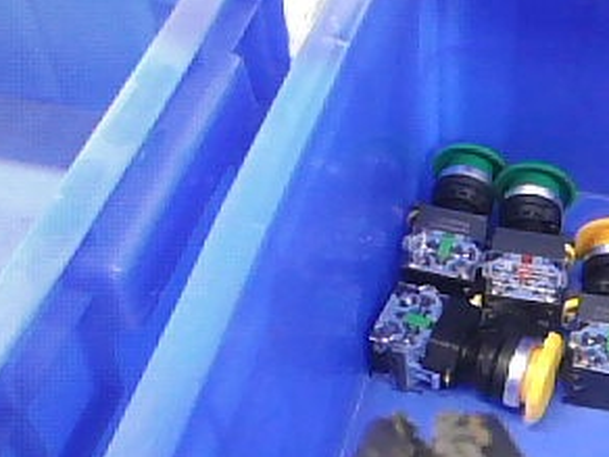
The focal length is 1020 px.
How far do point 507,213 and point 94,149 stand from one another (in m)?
0.208

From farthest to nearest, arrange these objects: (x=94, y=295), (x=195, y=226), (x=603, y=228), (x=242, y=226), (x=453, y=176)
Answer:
(x=453, y=176) → (x=603, y=228) → (x=195, y=226) → (x=94, y=295) → (x=242, y=226)

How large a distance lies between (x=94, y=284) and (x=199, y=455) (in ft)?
0.229

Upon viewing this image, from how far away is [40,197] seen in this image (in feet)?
1.717

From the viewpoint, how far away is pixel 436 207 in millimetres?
455

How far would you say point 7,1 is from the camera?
520 mm

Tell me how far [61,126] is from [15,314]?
0.987 ft

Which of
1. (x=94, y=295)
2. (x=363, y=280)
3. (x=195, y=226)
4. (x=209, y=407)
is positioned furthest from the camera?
(x=363, y=280)

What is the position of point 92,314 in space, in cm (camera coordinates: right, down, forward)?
(-6.1, 2.5, 31.0)

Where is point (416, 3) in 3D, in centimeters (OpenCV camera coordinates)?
(4.5, -9.1, 41.2)

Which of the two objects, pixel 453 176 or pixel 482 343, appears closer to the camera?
pixel 482 343

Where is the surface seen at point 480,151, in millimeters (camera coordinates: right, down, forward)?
(82, -36, 469)

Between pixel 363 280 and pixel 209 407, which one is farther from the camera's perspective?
pixel 363 280

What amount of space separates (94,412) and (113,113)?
0.299ft

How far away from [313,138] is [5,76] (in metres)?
0.300

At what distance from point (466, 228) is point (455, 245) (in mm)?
10

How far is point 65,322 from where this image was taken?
0.293 metres

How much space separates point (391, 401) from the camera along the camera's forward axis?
424mm

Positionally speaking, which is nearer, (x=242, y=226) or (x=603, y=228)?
(x=242, y=226)

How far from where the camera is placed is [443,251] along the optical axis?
440 mm

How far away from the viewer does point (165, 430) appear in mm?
243

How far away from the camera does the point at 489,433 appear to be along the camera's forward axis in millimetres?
113

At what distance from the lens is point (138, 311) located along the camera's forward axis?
0.316 metres
